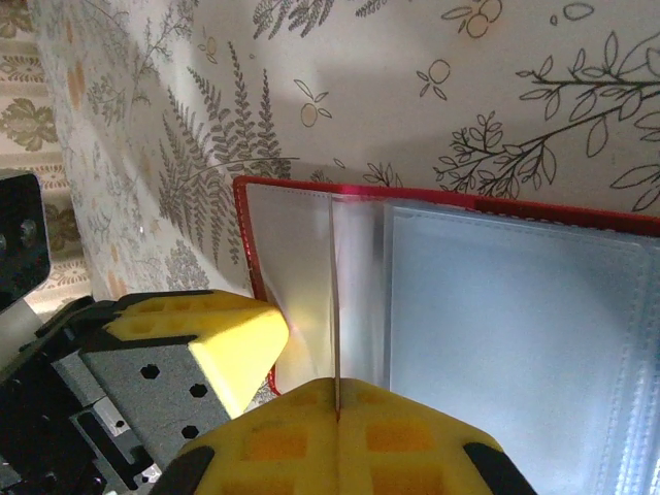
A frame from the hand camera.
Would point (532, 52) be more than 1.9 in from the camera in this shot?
yes
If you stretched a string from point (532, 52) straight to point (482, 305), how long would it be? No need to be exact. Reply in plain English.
distance from point (532, 52) to point (482, 305) is roughly 2 in
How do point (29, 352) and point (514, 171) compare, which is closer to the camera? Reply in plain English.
Between point (29, 352) and point (514, 171), the one closer to the camera is point (514, 171).
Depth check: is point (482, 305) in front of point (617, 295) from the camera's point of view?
no
